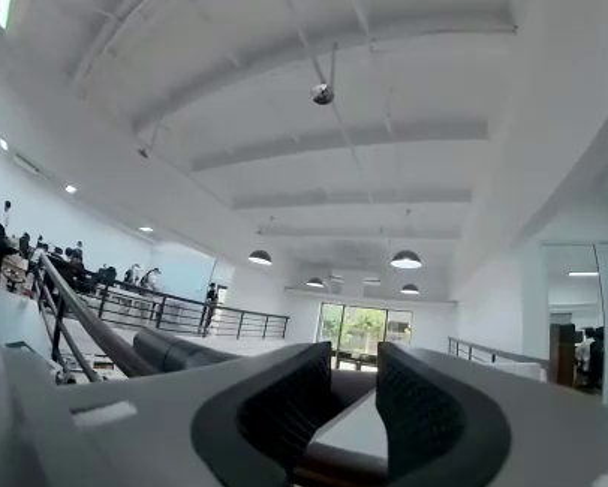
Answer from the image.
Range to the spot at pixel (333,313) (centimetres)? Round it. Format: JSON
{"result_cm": 675}

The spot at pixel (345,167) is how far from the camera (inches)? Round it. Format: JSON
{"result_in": 150}

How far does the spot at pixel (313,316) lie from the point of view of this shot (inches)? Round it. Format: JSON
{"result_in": 267}

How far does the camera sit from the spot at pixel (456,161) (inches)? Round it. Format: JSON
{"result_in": 114}

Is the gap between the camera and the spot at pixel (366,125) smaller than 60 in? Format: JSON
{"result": false}

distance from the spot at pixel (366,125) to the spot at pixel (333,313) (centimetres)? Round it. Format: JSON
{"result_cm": 544}

